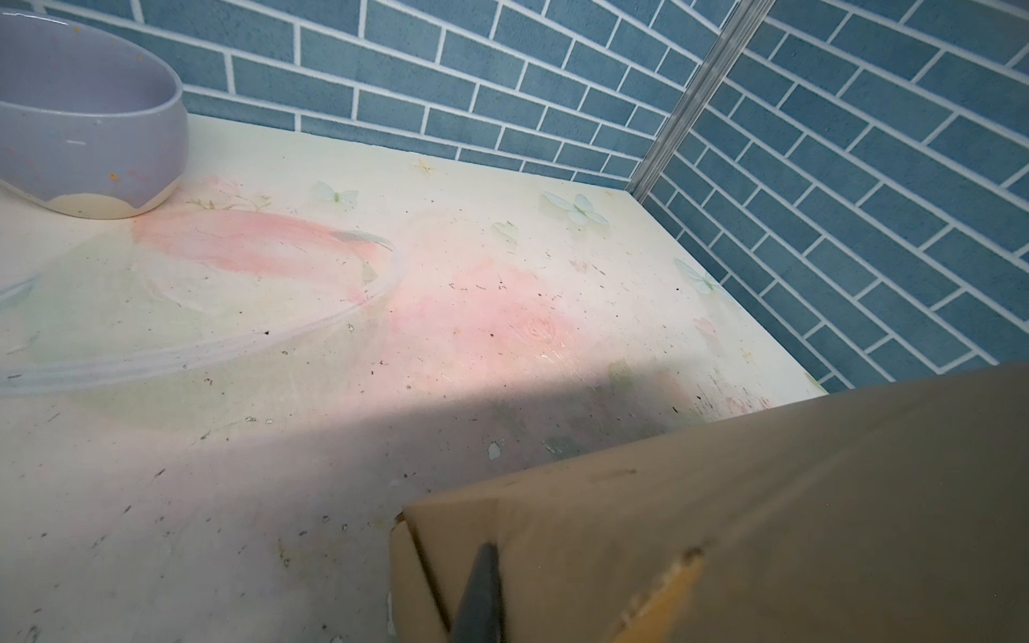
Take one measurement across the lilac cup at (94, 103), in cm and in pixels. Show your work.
Real size ~ 12.3 cm
Edge pixels: (94, 28), (94, 218)
Size in pixels = 218 - 28 = 190 px
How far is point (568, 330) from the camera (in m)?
0.376
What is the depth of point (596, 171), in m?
0.721
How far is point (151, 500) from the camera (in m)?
0.170
